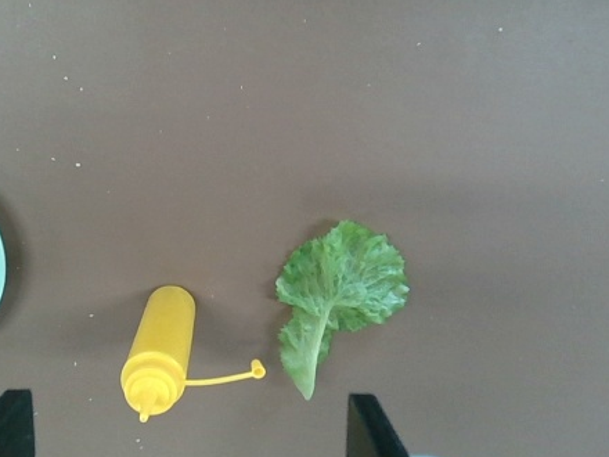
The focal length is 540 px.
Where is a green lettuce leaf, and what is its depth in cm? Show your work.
Position in the image: (342, 280)
Edge pixels: (281, 344), (387, 240)
Size in the image = √((387 − 281)² + (344 − 240)²) = 148 px
Real size ≈ 14.1 cm
Depth = focal length × real size ÷ size in the image = 540 × 14.1 ÷ 148 = 51.4 cm
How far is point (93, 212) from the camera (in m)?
0.501
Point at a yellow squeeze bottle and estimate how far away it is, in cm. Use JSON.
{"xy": [154, 381], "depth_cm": 37.5}
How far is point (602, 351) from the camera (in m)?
0.548
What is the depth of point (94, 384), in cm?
54.5
